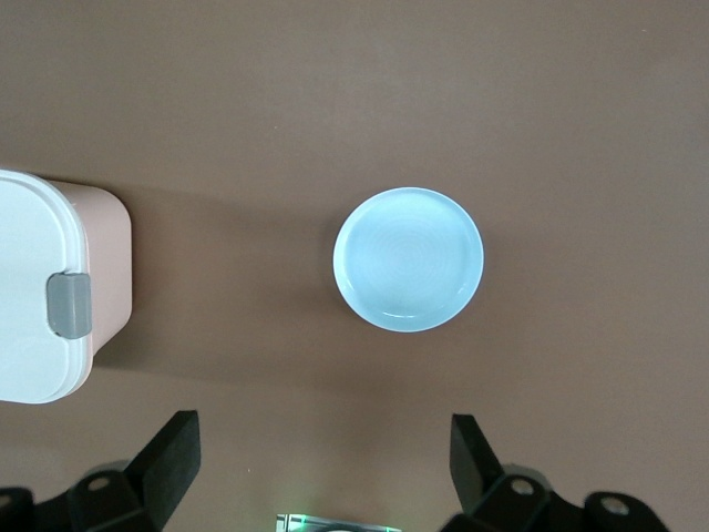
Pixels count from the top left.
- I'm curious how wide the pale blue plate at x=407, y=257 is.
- ~7.1 in
